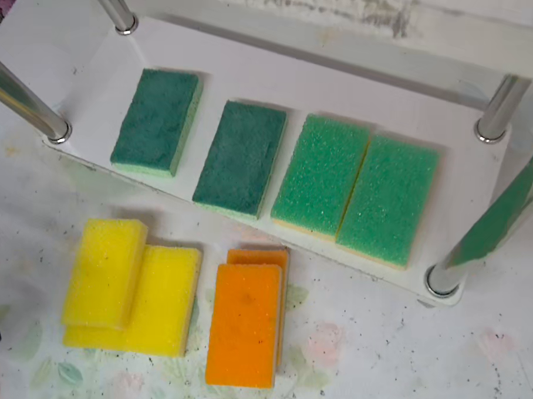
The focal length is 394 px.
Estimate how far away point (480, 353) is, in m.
0.404
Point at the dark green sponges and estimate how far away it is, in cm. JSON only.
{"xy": [158, 123], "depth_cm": 42.8}
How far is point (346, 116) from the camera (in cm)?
42.6
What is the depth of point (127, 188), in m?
0.512
